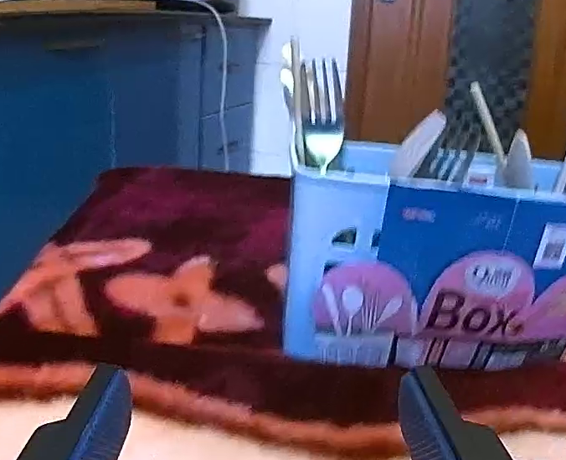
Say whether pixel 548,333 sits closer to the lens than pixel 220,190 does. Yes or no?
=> Yes
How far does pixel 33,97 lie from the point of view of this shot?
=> The depth is 70.7 cm.
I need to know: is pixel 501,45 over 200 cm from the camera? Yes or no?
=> No
